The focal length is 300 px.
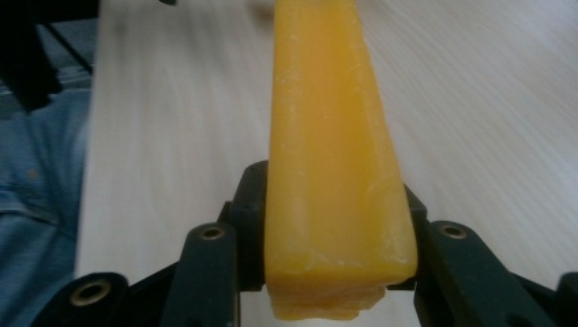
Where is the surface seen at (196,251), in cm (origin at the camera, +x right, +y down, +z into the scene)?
(-2.0, 1.9, 6.4)

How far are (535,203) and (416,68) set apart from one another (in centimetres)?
16.2

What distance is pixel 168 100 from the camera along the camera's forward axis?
27.3cm

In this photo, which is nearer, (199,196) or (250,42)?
(199,196)

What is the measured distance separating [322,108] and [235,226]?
4.0 centimetres

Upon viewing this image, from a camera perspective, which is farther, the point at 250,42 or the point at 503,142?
the point at 250,42

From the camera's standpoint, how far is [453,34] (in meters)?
0.336

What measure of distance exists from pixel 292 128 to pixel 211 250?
0.036m

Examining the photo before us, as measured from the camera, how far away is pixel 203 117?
0.860ft

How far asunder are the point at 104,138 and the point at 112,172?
0.038 meters

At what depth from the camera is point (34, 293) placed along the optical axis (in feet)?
0.770

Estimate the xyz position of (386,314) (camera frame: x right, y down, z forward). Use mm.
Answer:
(61, 93, 182)

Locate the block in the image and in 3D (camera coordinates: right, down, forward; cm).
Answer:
[330, 157], at (1.1, -0.2, 7.5)

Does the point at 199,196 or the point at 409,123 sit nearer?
the point at 199,196

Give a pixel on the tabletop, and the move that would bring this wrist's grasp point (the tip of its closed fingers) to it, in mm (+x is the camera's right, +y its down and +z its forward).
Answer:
(476, 102), offset (171, -67, 167)

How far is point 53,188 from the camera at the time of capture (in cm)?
27.8

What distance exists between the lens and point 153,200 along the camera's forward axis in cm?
21.9

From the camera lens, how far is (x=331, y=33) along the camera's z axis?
9.6 cm

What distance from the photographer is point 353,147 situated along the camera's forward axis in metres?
0.077
